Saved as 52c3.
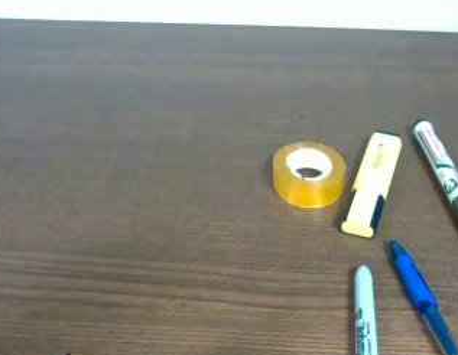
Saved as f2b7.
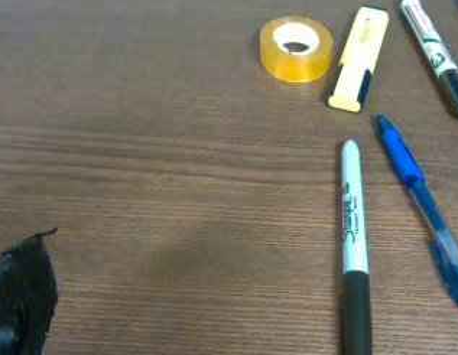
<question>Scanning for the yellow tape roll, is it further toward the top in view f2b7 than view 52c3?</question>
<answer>yes</answer>
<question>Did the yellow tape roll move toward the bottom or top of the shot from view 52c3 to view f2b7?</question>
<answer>top</answer>
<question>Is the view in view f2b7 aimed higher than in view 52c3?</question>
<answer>no</answer>
